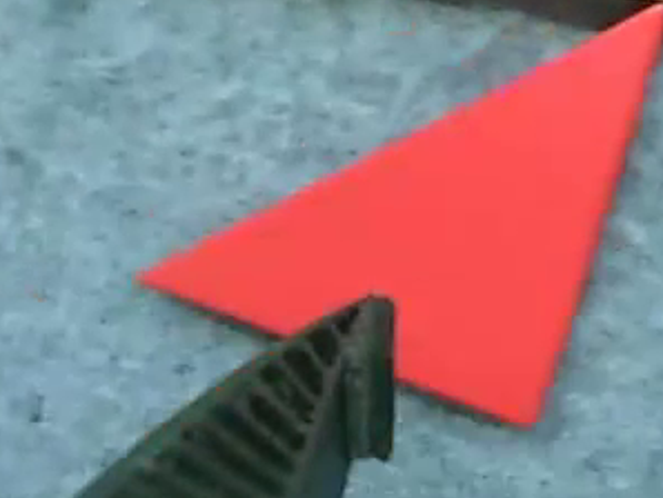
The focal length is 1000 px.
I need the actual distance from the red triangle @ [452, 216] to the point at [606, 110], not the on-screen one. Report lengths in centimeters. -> 2.9 cm
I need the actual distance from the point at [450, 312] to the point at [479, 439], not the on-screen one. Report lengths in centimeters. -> 2.5 cm
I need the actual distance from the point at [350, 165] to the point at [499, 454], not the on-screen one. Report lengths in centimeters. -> 5.4 cm
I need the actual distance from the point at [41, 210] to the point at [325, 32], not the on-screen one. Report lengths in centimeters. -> 6.2 cm
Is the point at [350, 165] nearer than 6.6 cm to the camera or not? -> no
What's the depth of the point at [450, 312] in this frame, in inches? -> 6.2 in
